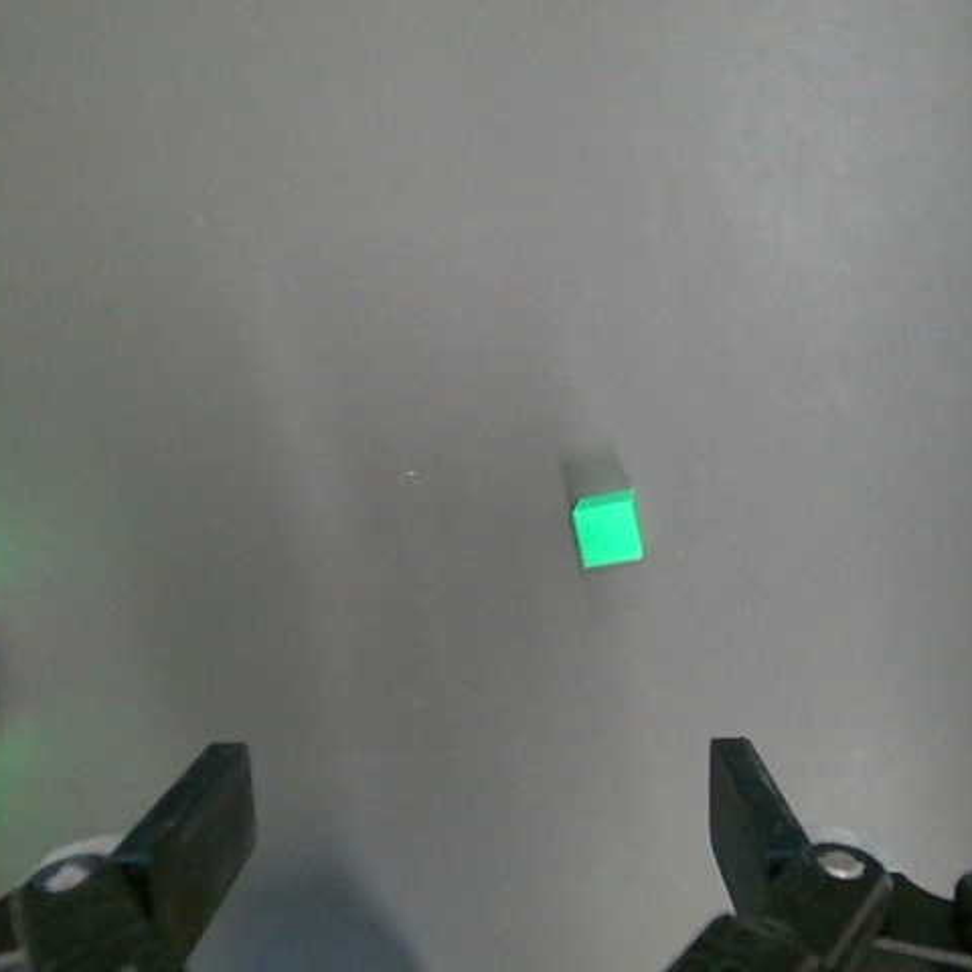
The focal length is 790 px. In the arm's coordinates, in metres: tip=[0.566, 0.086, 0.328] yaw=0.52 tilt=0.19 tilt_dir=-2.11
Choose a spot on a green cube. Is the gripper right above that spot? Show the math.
Green cube: at (610, 537)
Spot straight below the gripper: (601, 507)
Gap right in the picture ≈ 0.006 m
Gap up in the picture ≈ -0.018 m
Picture right, in the arm's axes = (cos(yaw), sin(yaw)) = (cos(0.52), sin(0.52)) = (0.868, 0.497)
Picture up, in the arm's axes = (-sin(yaw), cos(yaw)) = (-0.497, 0.868)
Move = gap right * picture right + gap up * picture up = 0.006 * (0.868, 0.497) + (-0.018) * (-0.497, 0.868) = (0.014, -0.013) m
Goal = tip + move = (0.566, 0.086) + (0.014, -0.013) = (0.580, 0.073) m
Length of the move = sqrt(0.014^2 + (-0.013)^2) = 0.019 m
Lined up (within 0.02 m)? 0.019 < 0.02, so yes
